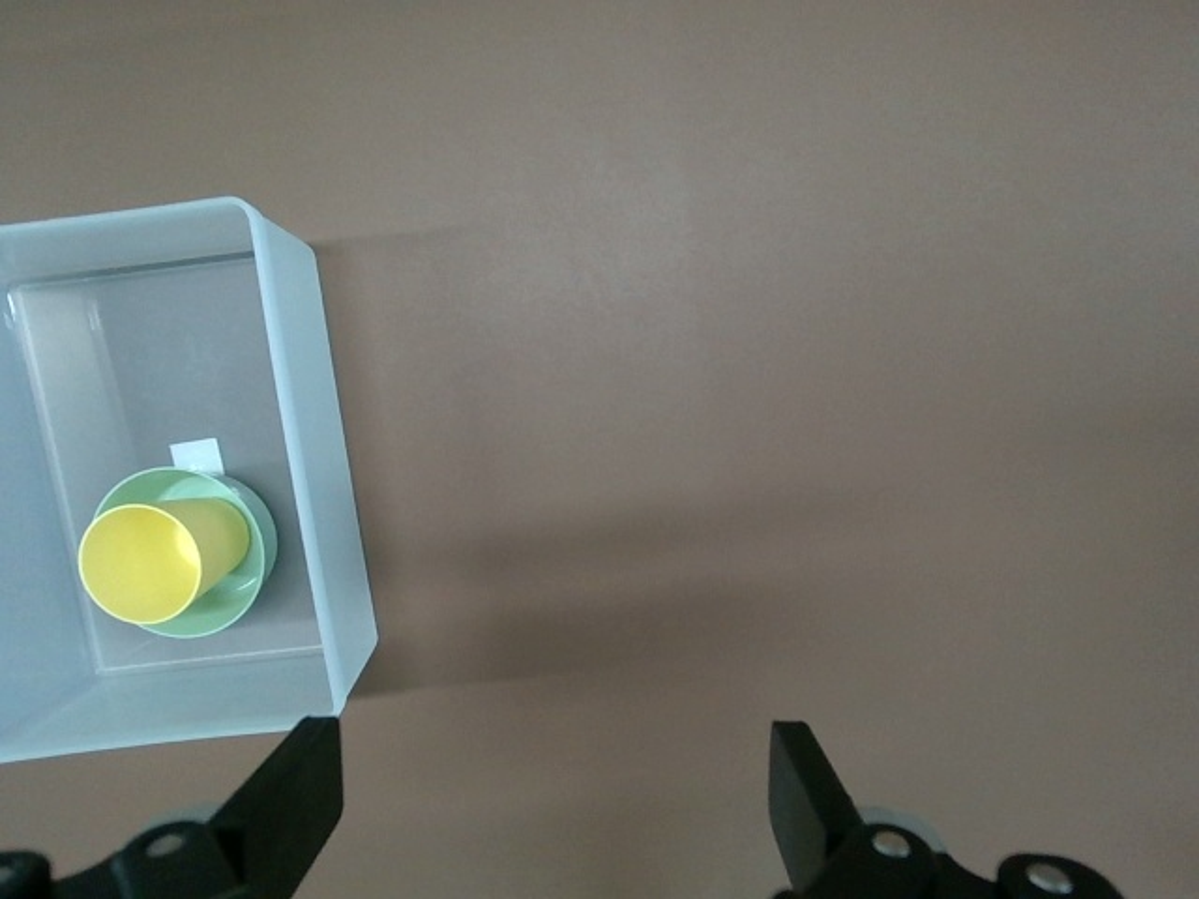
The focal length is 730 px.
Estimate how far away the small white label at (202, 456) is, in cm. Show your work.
Actual size ≈ 3.5 cm
Endpoints: (173, 456), (220, 456)
Size in pixels = 220 - 173 = 47 px
Depth = focal length * actual size / size in pixels = 730 * 3.5 / 47 = 54.4 cm
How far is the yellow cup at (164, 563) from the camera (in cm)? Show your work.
Actual size ≈ 7.5 cm
Endpoints: (160, 502), (168, 618)
Size in pixels = sqrt((168 - 160)^2 + (618 - 502)^2) = 116 px
Depth = focal length * actual size / size in pixels = 730 * 7.5 / 116 = 47.2 cm
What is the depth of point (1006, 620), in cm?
53.9
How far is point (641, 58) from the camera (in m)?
0.489
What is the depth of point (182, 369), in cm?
52.1
